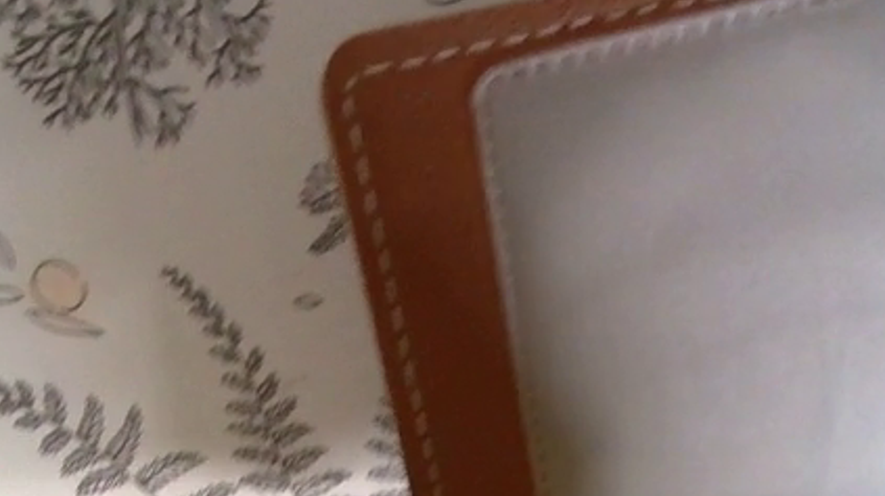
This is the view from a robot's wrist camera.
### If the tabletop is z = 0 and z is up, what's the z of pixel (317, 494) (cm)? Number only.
0.0

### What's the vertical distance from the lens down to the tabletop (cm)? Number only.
9.3

